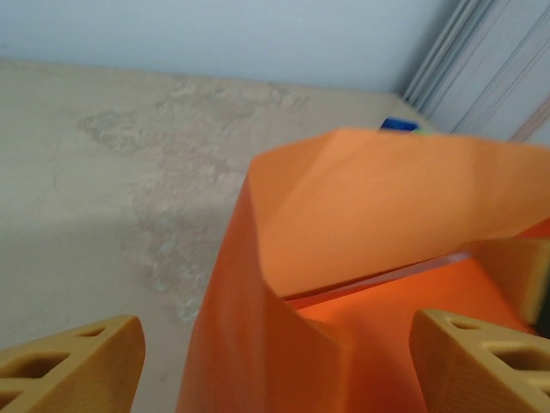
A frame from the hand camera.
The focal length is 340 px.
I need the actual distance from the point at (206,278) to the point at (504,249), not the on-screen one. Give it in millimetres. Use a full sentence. The distance from the point at (206,278) to the point at (504,249) is 216 mm.
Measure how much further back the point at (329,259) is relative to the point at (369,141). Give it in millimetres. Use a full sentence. The offset in depth of the point at (329,259) relative to the point at (369,141) is 28 mm.
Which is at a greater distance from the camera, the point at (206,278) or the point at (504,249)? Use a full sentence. In this photo, of the point at (206,278) and the point at (504,249), the more distant one is the point at (206,278).
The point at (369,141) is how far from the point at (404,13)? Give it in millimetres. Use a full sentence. The Euclidean distance from the point at (404,13) to the point at (369,141) measures 766 mm.
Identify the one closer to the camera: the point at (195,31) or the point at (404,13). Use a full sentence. Of the point at (404,13) and the point at (195,31), the one nearer the lens is the point at (195,31).
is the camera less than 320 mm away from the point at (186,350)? Yes
